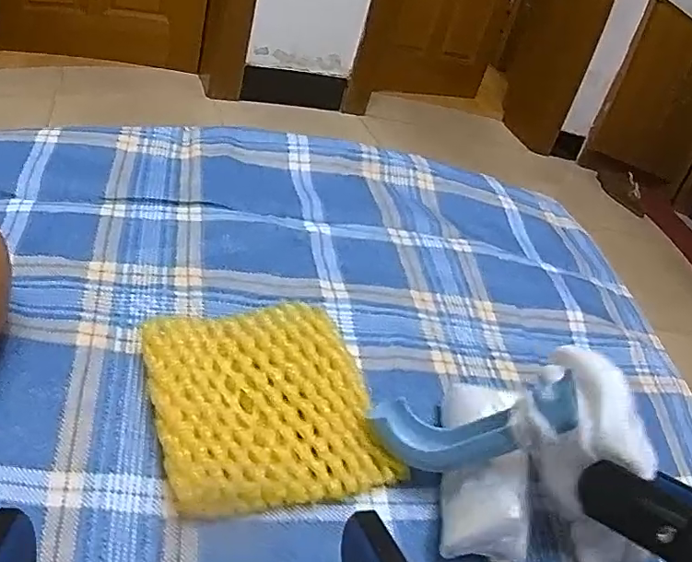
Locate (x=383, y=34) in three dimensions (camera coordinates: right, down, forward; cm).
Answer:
(16.7, -82.5, 178.7)

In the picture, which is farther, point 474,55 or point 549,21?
point 474,55

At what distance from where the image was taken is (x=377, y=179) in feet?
1.168

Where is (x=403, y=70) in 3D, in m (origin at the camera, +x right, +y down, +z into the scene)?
(0.267, -0.851, 2.198)

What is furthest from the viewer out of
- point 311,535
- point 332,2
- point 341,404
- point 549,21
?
point 549,21

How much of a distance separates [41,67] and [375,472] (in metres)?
1.950

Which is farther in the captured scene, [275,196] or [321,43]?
[321,43]

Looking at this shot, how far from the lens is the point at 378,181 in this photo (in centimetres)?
35.3

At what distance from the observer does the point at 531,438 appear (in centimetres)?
16.0

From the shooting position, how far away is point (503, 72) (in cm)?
290.8

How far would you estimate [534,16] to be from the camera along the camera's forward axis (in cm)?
222.9

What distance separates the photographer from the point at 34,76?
5.217 feet

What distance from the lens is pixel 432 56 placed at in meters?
2.238

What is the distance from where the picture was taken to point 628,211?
2215 mm

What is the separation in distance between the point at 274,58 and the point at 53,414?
5.636 ft

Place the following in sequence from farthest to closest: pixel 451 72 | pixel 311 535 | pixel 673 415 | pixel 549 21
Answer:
1. pixel 451 72
2. pixel 549 21
3. pixel 673 415
4. pixel 311 535

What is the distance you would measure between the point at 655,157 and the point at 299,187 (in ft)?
8.904

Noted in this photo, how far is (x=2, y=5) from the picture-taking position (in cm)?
158.8

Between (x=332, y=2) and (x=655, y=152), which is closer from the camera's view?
(x=332, y=2)

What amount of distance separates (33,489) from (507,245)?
0.299 m

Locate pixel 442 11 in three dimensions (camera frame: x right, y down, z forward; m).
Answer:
(0.448, -1.090, 2.110)

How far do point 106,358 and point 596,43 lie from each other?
2358 millimetres

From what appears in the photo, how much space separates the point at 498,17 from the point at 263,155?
7.832 ft
